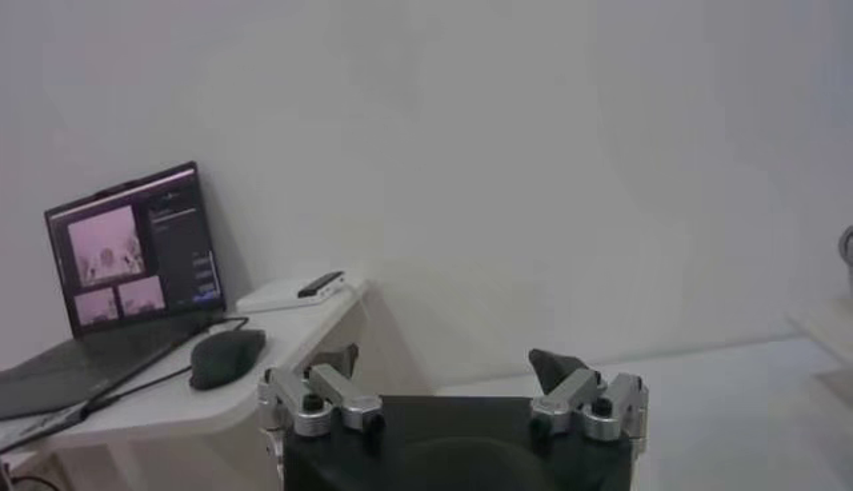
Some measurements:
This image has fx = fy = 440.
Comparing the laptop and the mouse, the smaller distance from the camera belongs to the mouse.
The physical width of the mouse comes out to 8.1 centimetres.
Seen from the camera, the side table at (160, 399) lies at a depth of 44.3 centimetres.
